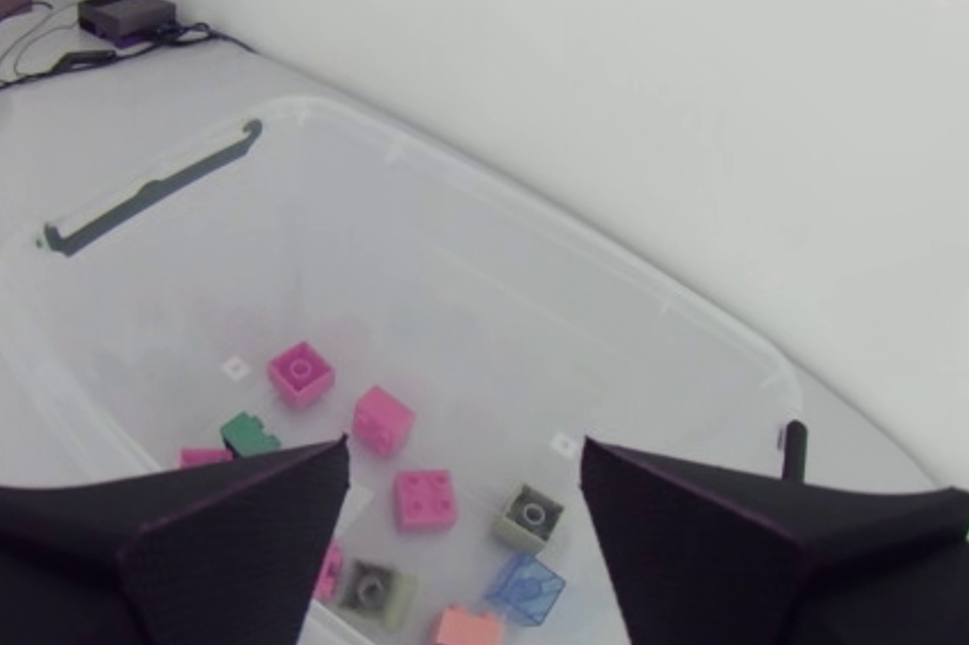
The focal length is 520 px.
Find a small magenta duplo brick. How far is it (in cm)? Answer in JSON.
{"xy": [425, 484], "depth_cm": 28.7}
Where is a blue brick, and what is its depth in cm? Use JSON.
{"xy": [525, 591], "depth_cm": 26.0}
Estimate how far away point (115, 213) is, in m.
0.18
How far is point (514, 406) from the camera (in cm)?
28.5
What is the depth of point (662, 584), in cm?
7.4
